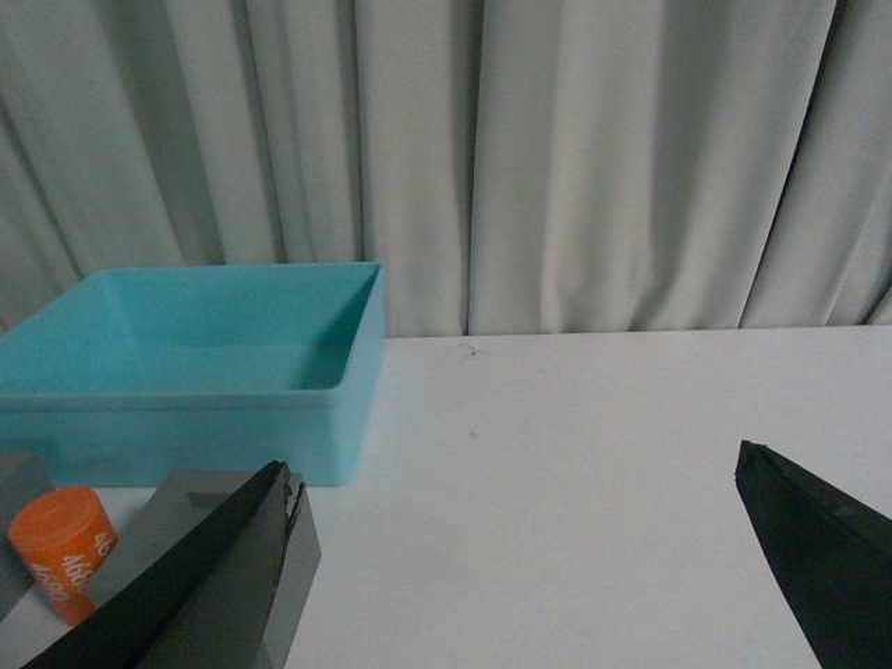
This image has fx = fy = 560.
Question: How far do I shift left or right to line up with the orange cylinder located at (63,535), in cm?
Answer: Left: 22.9 centimetres.

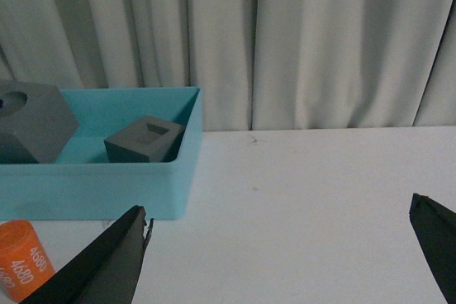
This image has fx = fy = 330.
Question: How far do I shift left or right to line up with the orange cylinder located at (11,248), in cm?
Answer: Left: 22.8 centimetres.

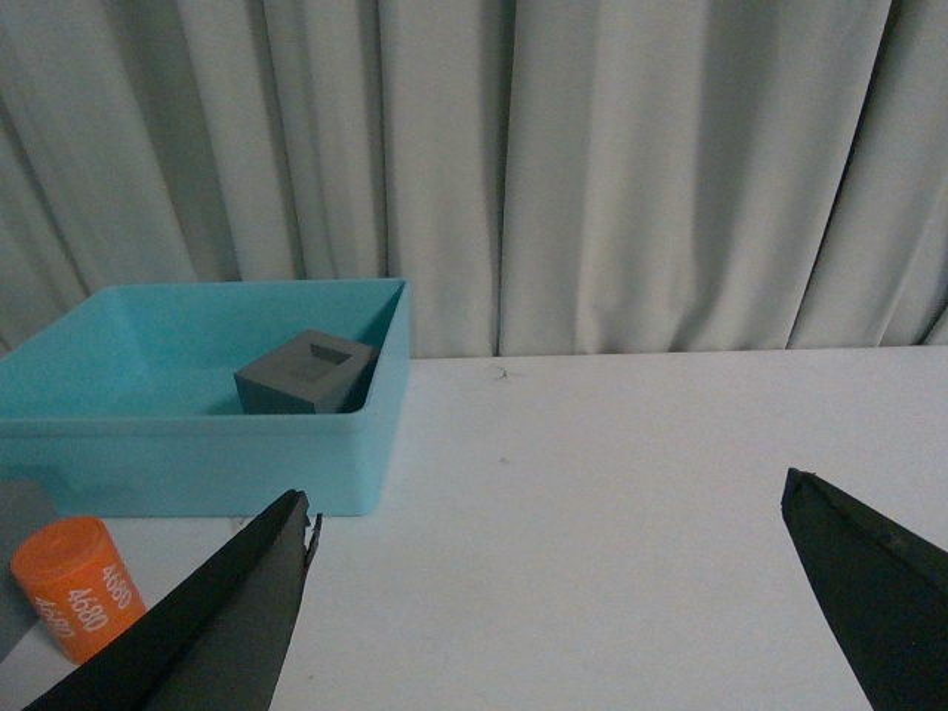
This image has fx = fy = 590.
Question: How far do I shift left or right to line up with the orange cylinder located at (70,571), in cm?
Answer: Left: 22.7 centimetres.

